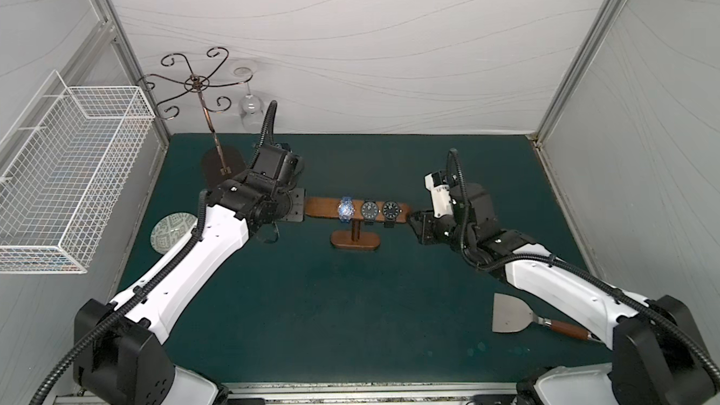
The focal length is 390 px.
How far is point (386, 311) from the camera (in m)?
0.89
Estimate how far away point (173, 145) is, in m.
1.23
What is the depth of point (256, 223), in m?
0.57
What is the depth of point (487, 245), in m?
0.64
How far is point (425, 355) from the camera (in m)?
0.83
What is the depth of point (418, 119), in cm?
122.4
